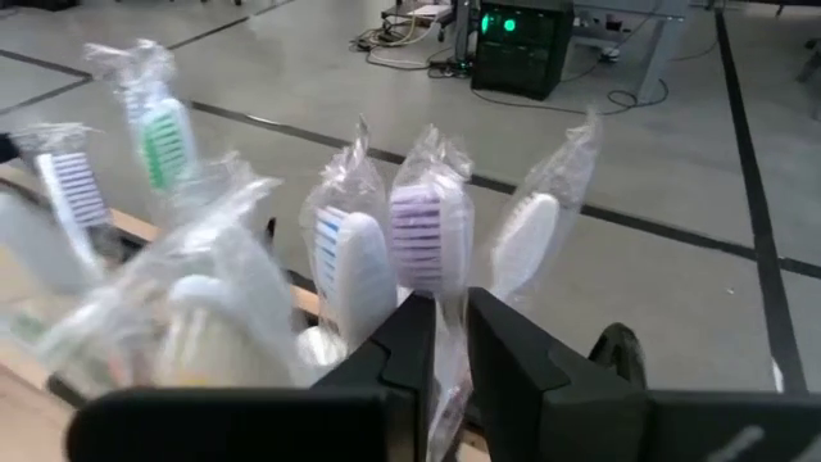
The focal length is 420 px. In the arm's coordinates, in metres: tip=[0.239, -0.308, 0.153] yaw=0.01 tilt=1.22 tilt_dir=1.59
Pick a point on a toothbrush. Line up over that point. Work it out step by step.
Toothbrush: pixel (522, 241)
Spot straight below the gripper: (450, 302)
Error right in the image: about 0.023 m
Error up in the image: about 0.025 m
Image right, in the arm's axes = (cos(yaw), sin(yaw)) = (cos(0.01), sin(0.01)) = (1.000, 0.010)
Image up, in the arm's axes = (-sin(yaw), cos(yaw)) = (-0.010, 1.000)
Move = error right * image right + error up * image up = 0.023 * (1.000, 0.010) + 0.025 * (-0.010, 1.000) = (0.023, 0.025) m
New position = tip + move = (0.239, -0.308) + (0.023, 0.025) = (0.262, -0.283) m
Distance to move = sqrt(0.023^2 + 0.025^2) = 0.034 m
Lined up before moving (within 0.02 m)? 0.034 >= 0.02, so no
